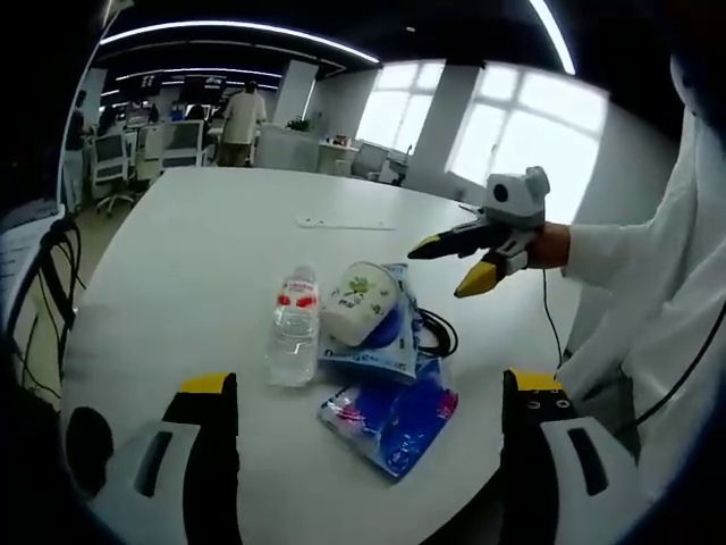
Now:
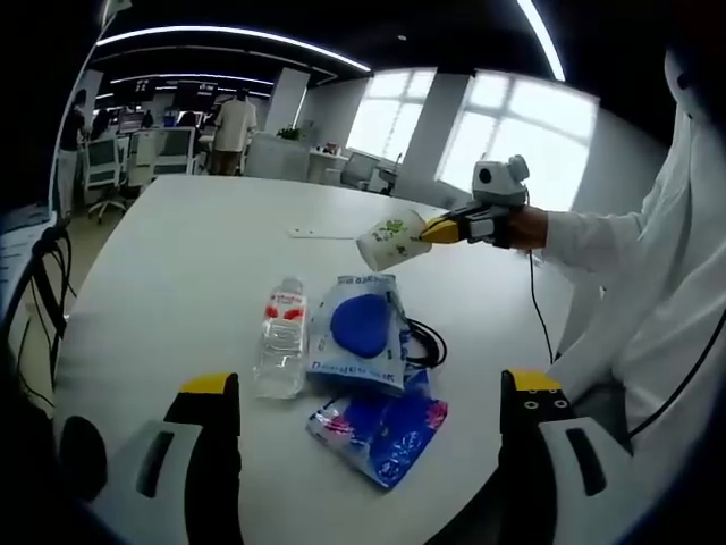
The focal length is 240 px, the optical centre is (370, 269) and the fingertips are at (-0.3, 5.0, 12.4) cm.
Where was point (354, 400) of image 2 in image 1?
[365, 388]
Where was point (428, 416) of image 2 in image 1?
[439, 405]
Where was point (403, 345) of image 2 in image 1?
[415, 334]
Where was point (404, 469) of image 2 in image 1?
[414, 459]
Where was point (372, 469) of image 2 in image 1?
[382, 458]
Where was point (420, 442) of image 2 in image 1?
[430, 431]
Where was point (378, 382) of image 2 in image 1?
[390, 371]
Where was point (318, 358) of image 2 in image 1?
[330, 346]
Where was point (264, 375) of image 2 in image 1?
[276, 362]
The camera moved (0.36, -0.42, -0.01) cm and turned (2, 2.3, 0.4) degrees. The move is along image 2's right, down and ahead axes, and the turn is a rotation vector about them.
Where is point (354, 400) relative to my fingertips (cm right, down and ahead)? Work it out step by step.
Same point in image 1: (365, 388)
Lens distortion: too large to triangulate
Depth by eye ≈ 22.7 cm
Right of the camera ≈ -1.7 cm
Down from the camera ≈ 13.8 cm
From the fingertips = (right, down, depth) − fingertips = (-1.7, 13.8, 22.7) − (-0.3, 5.0, 12.4) = (-1.4, 8.8, 10.3) cm
Is that point where the fingertips would close? no
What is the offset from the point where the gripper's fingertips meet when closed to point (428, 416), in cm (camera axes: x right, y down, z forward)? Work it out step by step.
Same point in image 1: (439, 405)
Lens distortion: too large to triangulate
Depth by eye ≈ 23.0 cm
Right of the camera ≈ 6.6 cm
Down from the camera ≈ 16.6 cm
From the fingertips = (right, down, depth) − fingertips = (6.6, 16.6, 23.0) − (-0.3, 5.0, 12.4) = (6.9, 11.6, 10.6) cm
Is that point where the fingertips would close? no
